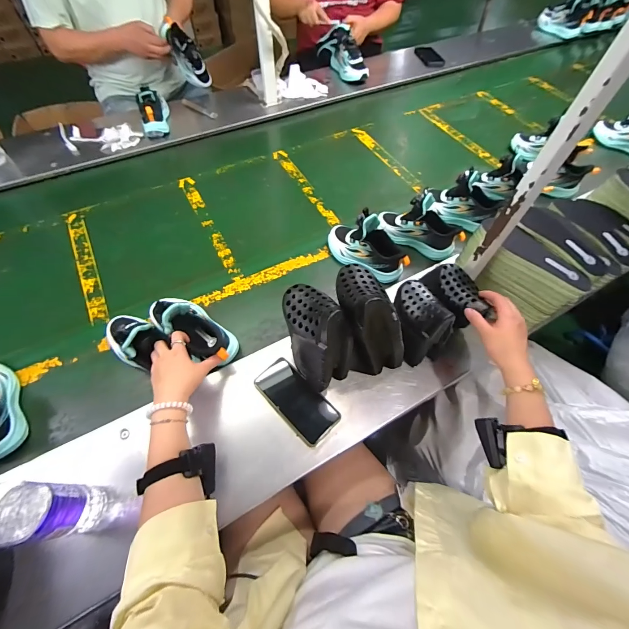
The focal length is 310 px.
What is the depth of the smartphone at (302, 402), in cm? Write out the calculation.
Edge pixels: (265, 369), (327, 432)
Actual size parallel to the image plane ≈ 15.9 cm
Apparent size = √((327 − 265)² + (432 − 369)²) = 88 px
Distance = focal length × actual size / apparent size = 310 × 15.9 / 88 = 56.0 cm
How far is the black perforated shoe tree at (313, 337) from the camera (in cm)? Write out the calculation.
Edge pixels: (301, 283), (325, 389)
Actual size parallel to the image plane ≈ 18.4 cm
Apparent size = √((325 − 301)² + (389 − 283)²) = 109 px
Distance = focal length × actual size / apparent size = 310 × 18.4 / 109 = 52.3 cm
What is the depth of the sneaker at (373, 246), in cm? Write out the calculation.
Edge pixels: (339, 224), (385, 284)
Actual size parallel to the image plane ≈ 17.1 cm
Apparent size = √((385 − 339)² + (284 − 224)²) = 76 px
Distance = focal length × actual size / apparent size = 310 × 17.1 / 76 = 69.8 cm
